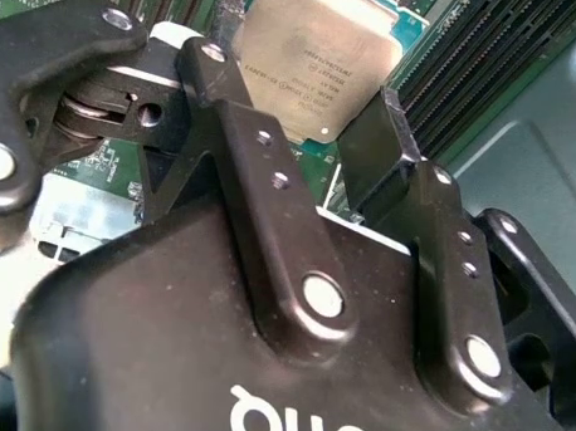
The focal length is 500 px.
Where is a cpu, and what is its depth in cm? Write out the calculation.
Location: (331, 52)
Opposite edges: (248, 13), (376, 91)
Apparent size = √((376 − 248)² + (91 − 13)²) = 150 px
Real size ≈ 3.9 cm
Distance from the camera = focal length × real size / apparent size = 500 × 3.9 / 150 = 13.0 cm
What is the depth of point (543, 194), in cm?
18.6
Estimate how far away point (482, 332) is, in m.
0.07
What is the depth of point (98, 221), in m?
0.29
